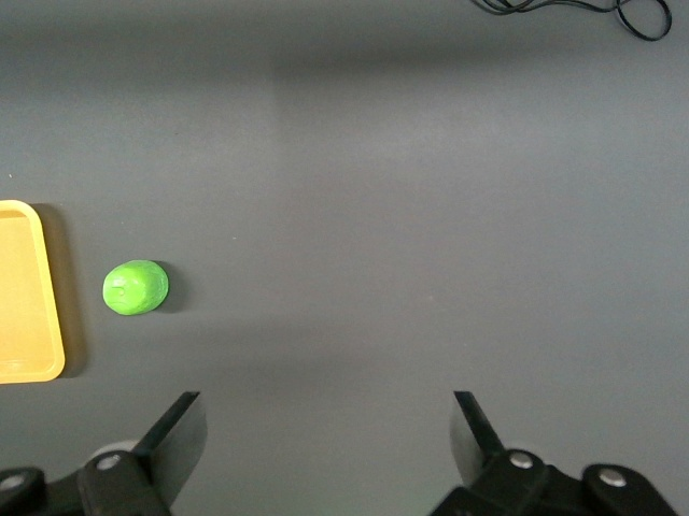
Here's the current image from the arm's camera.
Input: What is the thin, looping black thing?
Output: A cable or cord
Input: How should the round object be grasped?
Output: Gently, around its sides
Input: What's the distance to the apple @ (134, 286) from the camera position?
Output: approx. 545 mm
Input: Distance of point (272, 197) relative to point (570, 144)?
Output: approx. 413 mm
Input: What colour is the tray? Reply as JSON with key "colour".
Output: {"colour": "yellow"}
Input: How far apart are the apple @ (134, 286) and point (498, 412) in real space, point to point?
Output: approx. 546 mm
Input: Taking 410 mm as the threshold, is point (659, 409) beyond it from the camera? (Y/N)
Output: Y
